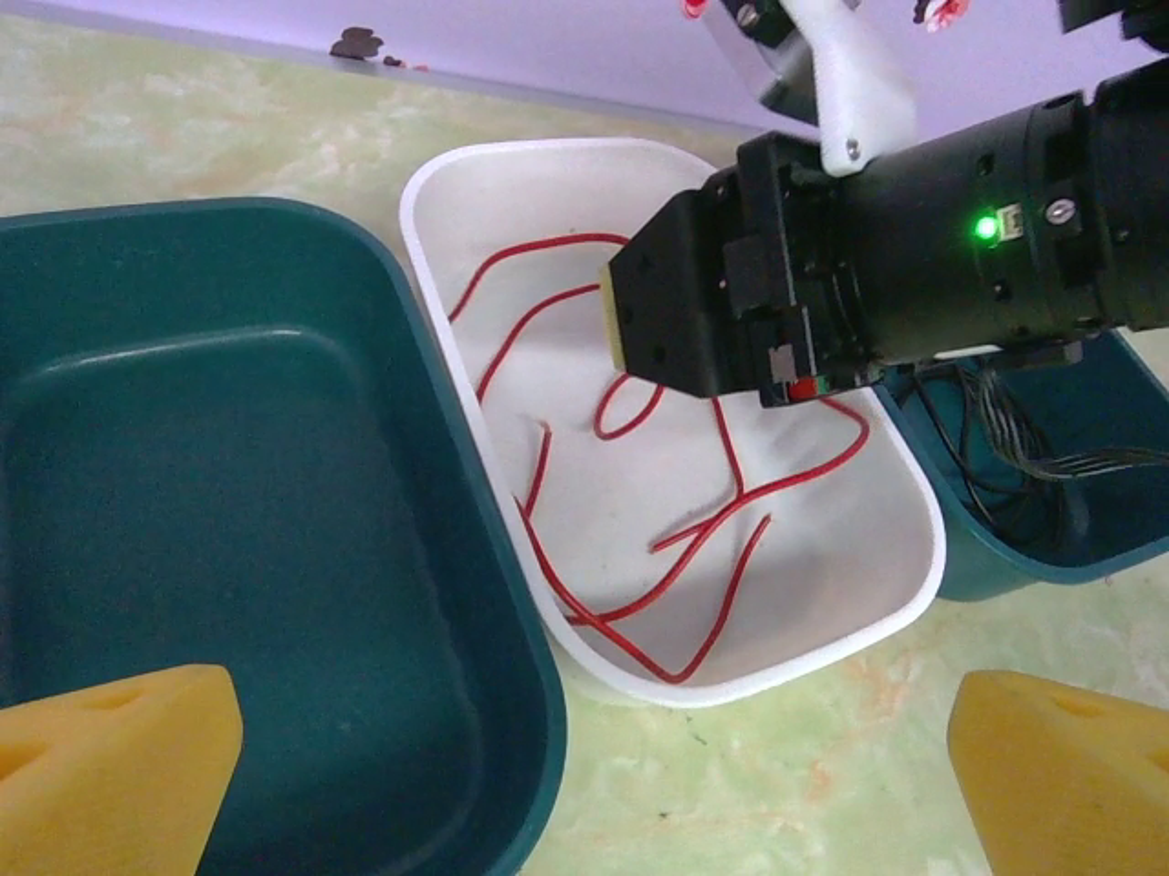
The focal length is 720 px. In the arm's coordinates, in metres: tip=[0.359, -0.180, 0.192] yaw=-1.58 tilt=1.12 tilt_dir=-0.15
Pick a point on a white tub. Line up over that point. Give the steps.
White tub: pixel (532, 183)
Going straight down, the gripper lands at: (453, 809)
Error right in the image ≈ 0.002 m
Error up in the image ≈ 0.256 m
Image right, in the arm's axes = (cos(yaw), sin(yaw)) = (cos(-1.58), sin(-1.58)) = (-0.009, -1.000)
Image up, in the arm's axes = (-sin(yaw), cos(yaw)) = (1.000, -0.009)
Move = error right * image right + error up * image up = 0.002 * (-0.009, -1.000) + 0.256 * (1.000, -0.009) = (0.256, -0.004) m
Target = tip + move = (0.359, -0.180) + (0.256, -0.004) = (0.615, -0.184) m
Distance to move = sqrt(0.256^2 + (-0.004)^2) = 0.256 m
Already lined up (within 0.02 m)? 0.256 >= 0.02, so no
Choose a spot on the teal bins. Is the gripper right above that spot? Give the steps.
Teal bins: pixel (220, 258)
Going straight down, the gripper lands at: (453, 809)
Error right in the image ≈ -0.114 m
Error up in the image ≈ 0.176 m
Image right, in the arm's axes = (cos(yaw), sin(yaw)) = (cos(-1.58), sin(-1.58)) = (-0.009, -1.000)
Image up, in the arm's axes = (-sin(yaw), cos(yaw)) = (1.000, -0.009)
Move = error right * image right + error up * image up = -0.114 * (-0.009, -1.000) + 0.176 * (1.000, -0.009) = (0.177, 0.112) m
Target = tip + move = (0.359, -0.180) + (0.177, 0.112) = (0.536, -0.068) m
Distance to move = sqrt(0.177^2 + 0.112^2) = 0.209 m
Lined up (within 0.02 m)? 0.209 >= 0.02, so no
